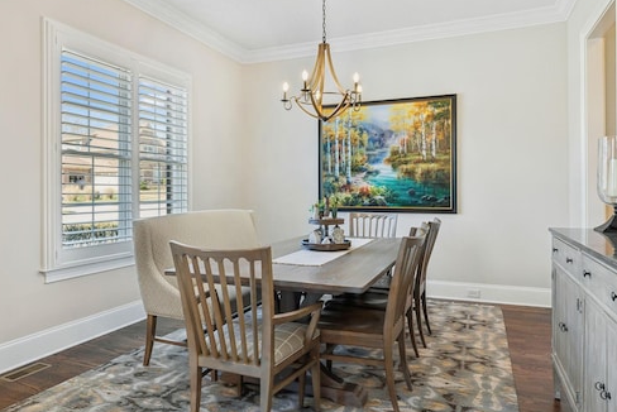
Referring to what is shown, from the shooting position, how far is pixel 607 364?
1.53m

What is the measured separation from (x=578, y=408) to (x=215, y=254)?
165 centimetres

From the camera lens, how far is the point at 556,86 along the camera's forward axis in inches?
171

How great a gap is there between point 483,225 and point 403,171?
98 centimetres

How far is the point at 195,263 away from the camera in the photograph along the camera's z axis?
6.39 ft

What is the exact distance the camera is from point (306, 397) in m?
2.55

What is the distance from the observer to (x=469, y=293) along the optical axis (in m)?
4.70

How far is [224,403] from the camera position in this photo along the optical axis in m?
2.46

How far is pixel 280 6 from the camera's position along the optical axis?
4.19 m

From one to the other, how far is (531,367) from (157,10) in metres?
4.16

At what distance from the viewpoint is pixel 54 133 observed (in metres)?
3.18

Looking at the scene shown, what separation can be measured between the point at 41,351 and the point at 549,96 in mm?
4819

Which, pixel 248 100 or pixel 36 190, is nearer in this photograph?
pixel 36 190

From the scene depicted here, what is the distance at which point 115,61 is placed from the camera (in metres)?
3.67

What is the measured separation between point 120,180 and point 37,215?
2.59 feet

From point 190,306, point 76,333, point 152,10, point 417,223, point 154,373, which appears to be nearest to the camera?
point 190,306

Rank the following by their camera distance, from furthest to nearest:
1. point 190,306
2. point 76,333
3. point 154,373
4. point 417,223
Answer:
point 417,223 > point 76,333 > point 154,373 > point 190,306

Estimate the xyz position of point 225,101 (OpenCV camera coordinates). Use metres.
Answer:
(-0.98, -1.24, 5.31)

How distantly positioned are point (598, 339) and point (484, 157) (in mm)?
3233

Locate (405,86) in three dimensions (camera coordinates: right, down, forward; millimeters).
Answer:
(1050, -1301, 4894)

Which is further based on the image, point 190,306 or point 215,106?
point 215,106

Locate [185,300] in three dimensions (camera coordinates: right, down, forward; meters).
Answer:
(-0.55, 0.42, 2.02)

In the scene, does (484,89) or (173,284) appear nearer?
(173,284)
